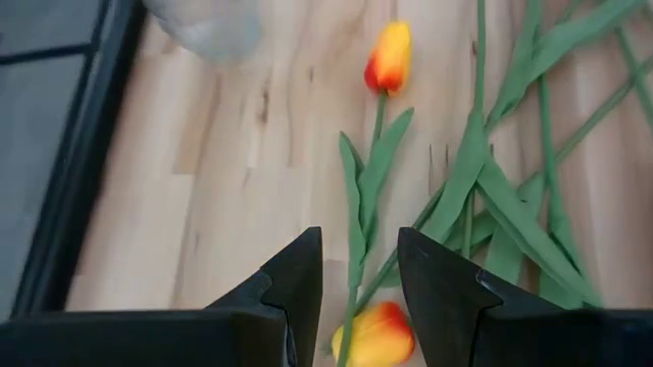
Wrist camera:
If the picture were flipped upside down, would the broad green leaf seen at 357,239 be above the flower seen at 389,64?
Yes.
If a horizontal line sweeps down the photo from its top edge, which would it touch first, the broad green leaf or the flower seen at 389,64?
The flower.
